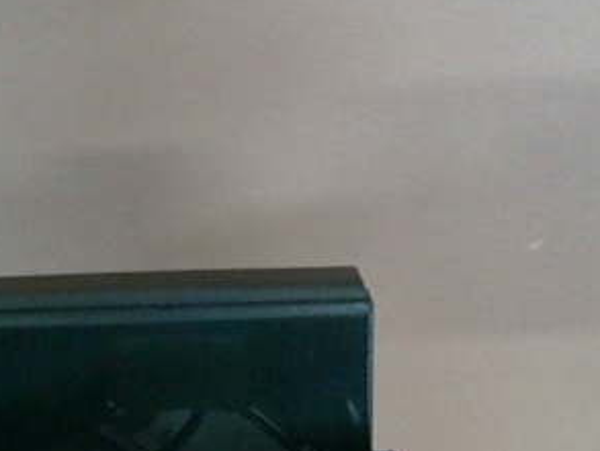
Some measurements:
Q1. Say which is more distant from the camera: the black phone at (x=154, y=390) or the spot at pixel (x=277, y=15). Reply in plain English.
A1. When the black phone at (x=154, y=390) and the spot at pixel (x=277, y=15) are compared by camera distance, the farther is the spot at pixel (x=277, y=15).

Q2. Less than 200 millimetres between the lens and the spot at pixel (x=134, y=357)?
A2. yep

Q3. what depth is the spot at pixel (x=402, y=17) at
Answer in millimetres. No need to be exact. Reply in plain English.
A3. From the lens, the spot at pixel (x=402, y=17) is about 221 millimetres away.

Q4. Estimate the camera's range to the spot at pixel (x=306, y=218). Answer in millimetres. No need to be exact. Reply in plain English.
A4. Judging by eye, the spot at pixel (x=306, y=218) is 249 millimetres from the camera.

